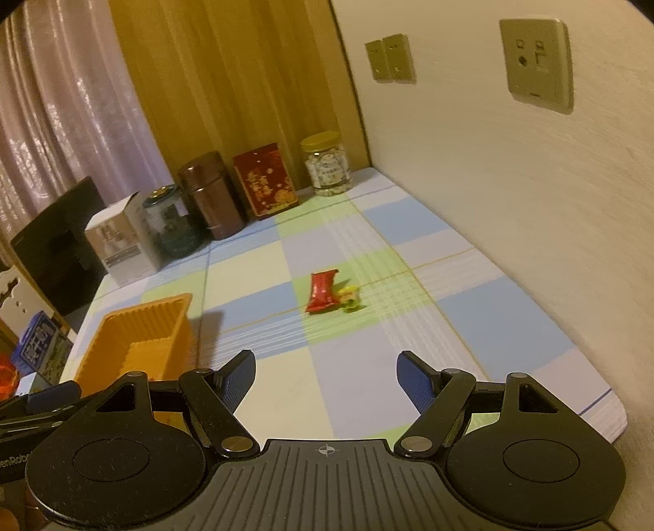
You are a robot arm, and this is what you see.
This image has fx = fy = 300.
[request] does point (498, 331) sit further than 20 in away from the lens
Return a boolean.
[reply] False
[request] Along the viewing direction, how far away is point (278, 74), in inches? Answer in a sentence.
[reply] The camera sees point (278, 74) at a depth of 23.3 in.
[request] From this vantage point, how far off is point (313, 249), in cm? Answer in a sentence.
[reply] From the lens, point (313, 249) is about 55.5 cm away.
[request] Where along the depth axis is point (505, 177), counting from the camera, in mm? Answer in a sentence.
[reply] Looking through the camera, point (505, 177) is about 314 mm away.
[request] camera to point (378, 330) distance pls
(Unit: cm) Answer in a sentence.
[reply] From the viewpoint of this photo, point (378, 330) is 37.9 cm away.
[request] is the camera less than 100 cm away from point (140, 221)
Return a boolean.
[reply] True
